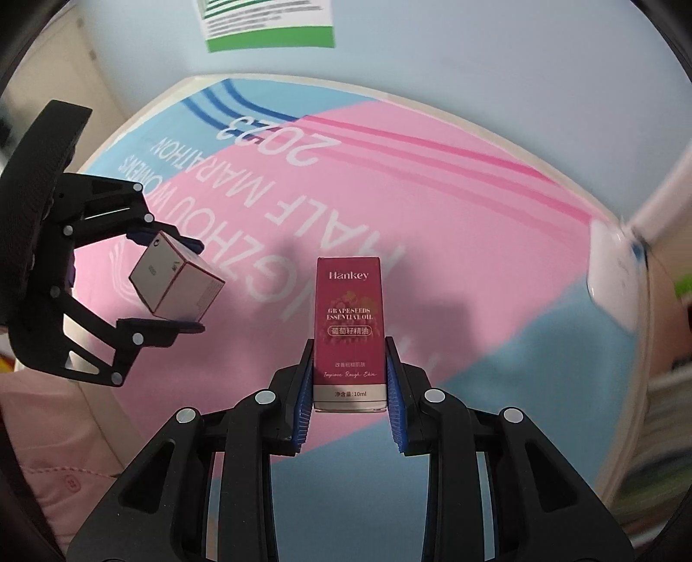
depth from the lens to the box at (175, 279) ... 0.129 metres
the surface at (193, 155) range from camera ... 0.343 metres
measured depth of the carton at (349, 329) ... 0.104 metres
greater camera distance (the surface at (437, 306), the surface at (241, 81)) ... The surface at (241, 81)
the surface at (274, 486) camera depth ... 0.161 metres
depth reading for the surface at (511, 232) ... 0.248 metres
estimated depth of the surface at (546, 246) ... 0.239 metres
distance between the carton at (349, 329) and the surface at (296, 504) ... 0.174 metres
